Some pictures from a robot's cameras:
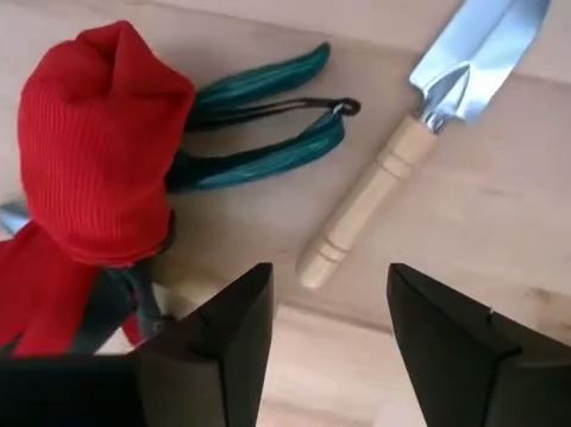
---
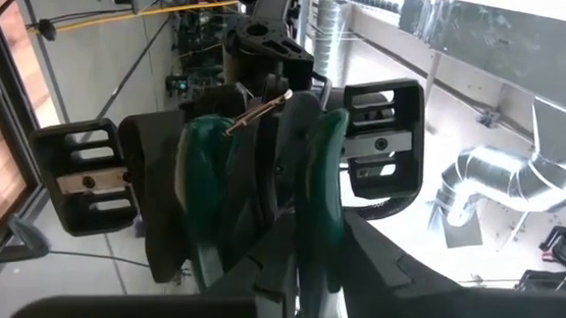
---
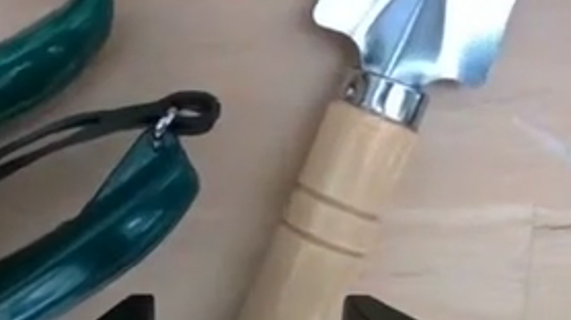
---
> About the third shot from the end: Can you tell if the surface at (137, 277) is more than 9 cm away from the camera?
Yes
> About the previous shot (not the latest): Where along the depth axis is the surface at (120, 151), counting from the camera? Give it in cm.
16.8 cm
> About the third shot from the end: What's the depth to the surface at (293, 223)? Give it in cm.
19.8 cm
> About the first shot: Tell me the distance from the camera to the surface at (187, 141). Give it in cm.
19.4 cm
